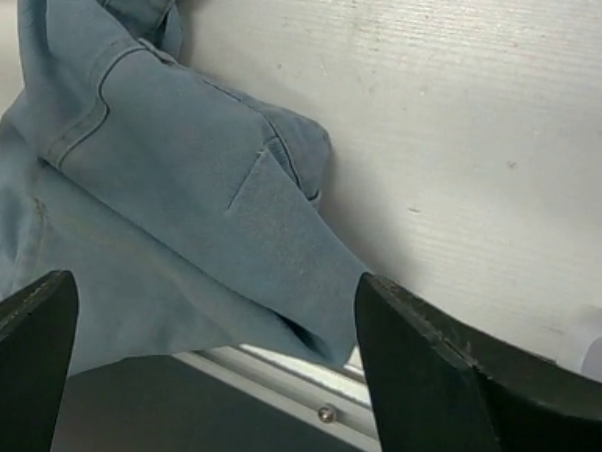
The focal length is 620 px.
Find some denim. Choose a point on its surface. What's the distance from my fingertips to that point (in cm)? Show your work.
Where the fingertips would meet: pixel (203, 277), depth ≈ 14.9 cm
Denim: pixel (154, 182), depth ≈ 36.0 cm
Forward = object depth - fingertip depth = 36.0 - 14.9 = 21.1 cm
Right of the fingertips ≈ -3.3 cm
Down from the fingertips ≈ -2.9 cm
Total distance = sqrt(forward^2 + right^2 + down^2) = sqrt(21.1^2 + (-3.3)^2 + (-2.9)^2) = 21.6 cm
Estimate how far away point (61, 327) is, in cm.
13.9
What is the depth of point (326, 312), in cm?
32.9
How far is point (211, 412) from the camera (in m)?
0.438
